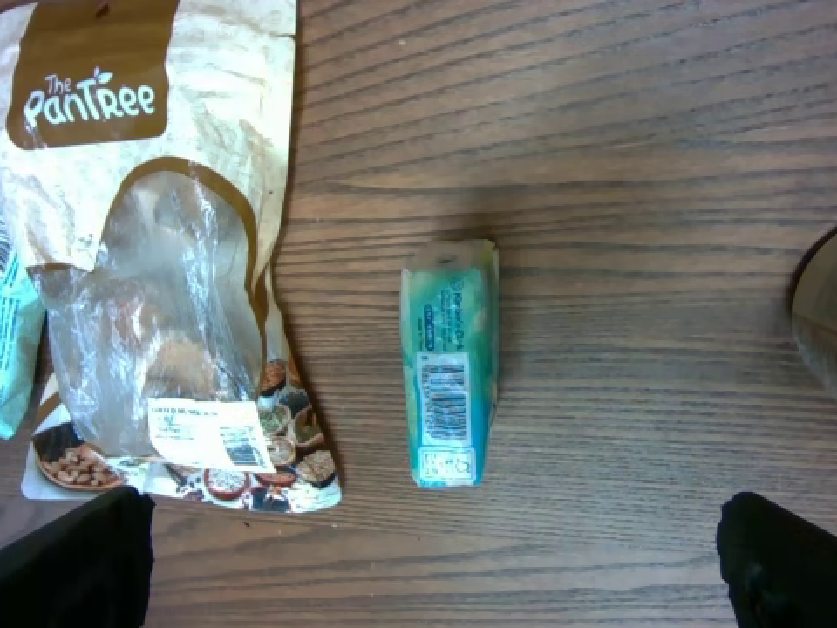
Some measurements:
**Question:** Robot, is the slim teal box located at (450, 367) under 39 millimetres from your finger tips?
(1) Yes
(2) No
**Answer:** 2

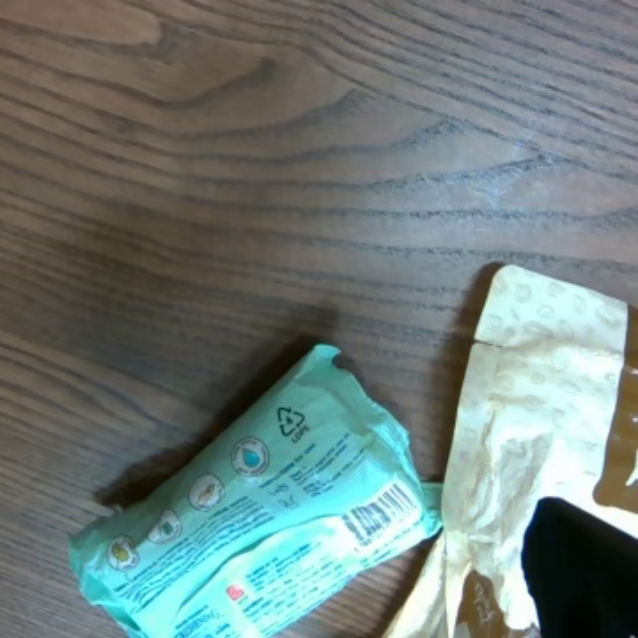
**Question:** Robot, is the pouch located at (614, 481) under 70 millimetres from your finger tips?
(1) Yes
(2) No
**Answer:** 2

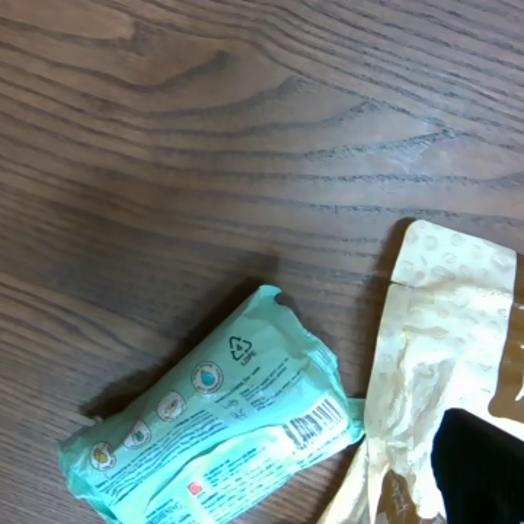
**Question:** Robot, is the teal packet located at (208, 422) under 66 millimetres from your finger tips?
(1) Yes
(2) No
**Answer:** 2

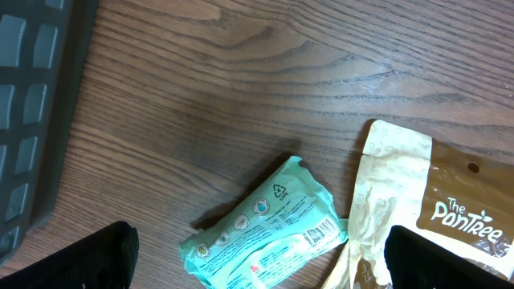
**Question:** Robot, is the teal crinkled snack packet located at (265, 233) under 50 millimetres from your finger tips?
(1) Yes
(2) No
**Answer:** 2

